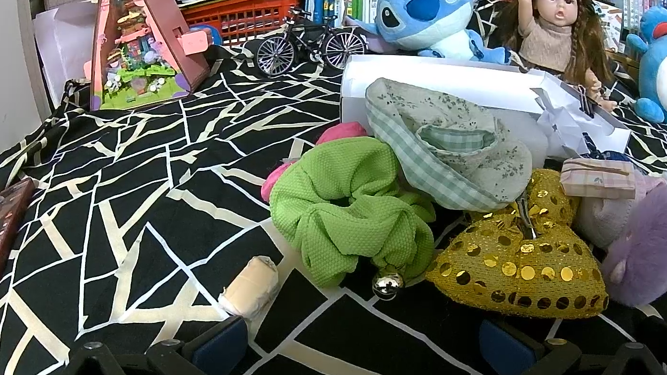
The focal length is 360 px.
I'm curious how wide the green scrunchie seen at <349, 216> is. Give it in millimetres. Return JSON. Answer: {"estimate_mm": 61}
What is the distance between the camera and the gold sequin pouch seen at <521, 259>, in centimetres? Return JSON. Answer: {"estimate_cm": 14.2}
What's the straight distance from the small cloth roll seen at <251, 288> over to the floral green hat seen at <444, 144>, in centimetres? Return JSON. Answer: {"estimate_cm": 11.5}
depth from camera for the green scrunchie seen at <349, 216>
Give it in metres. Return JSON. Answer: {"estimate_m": 0.148}
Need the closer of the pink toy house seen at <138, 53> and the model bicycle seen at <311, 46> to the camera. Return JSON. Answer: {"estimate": "pink toy house"}
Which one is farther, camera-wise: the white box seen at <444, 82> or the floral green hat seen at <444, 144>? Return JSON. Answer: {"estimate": "white box"}
